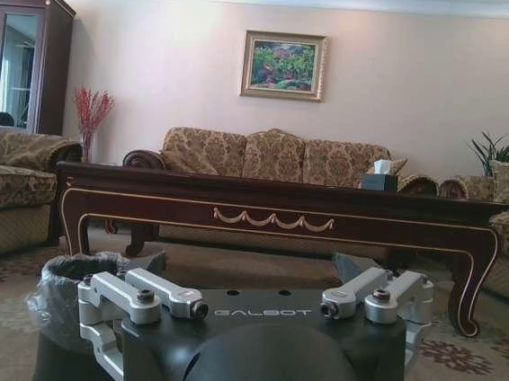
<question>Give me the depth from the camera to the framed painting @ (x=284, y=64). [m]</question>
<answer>3.402 m</answer>
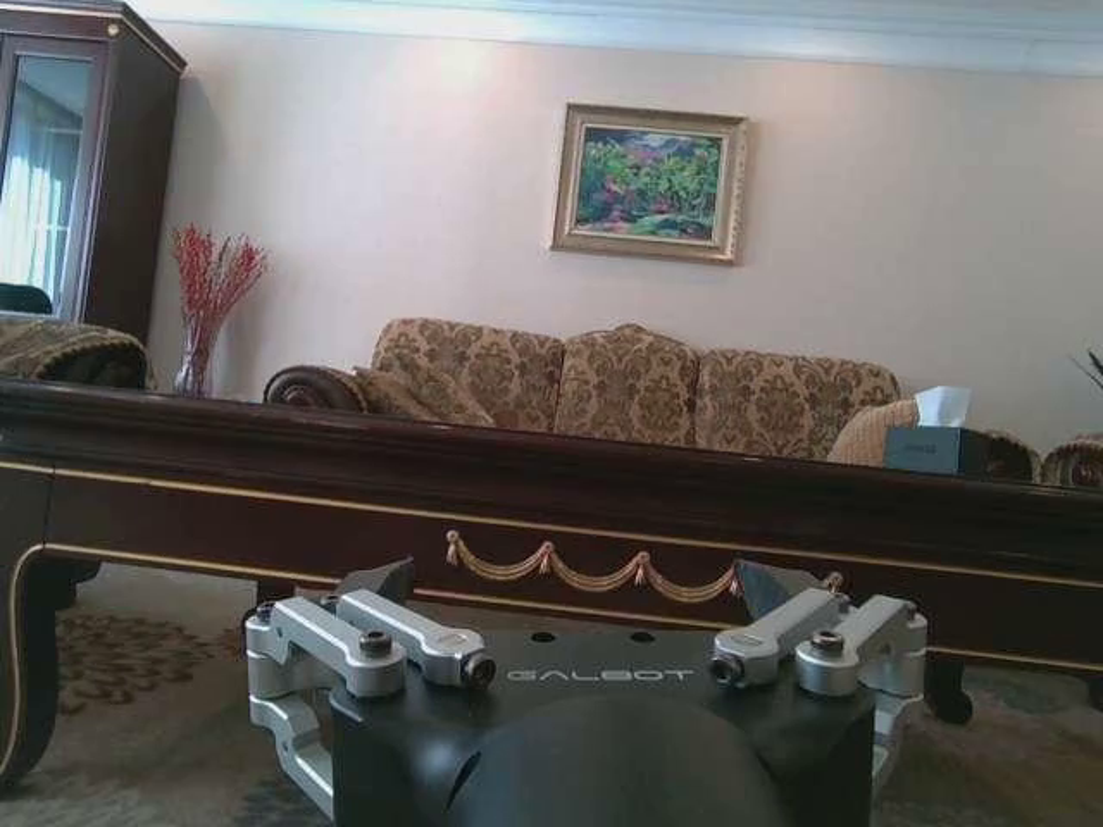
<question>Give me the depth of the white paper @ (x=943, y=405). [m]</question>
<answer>1.115 m</answer>
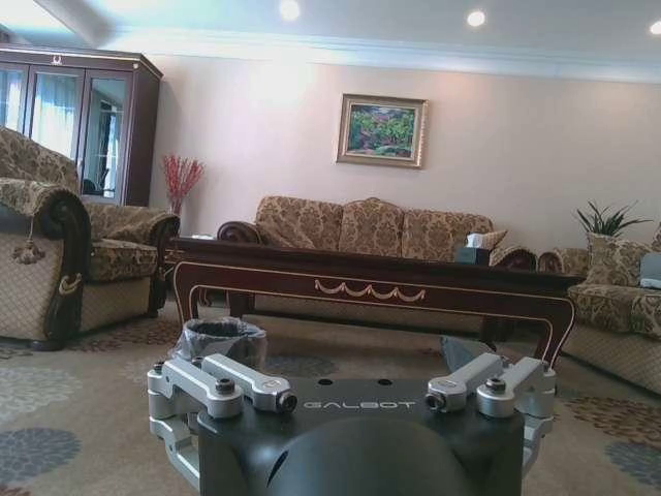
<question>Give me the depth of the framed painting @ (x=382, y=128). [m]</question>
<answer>3.723 m</answer>
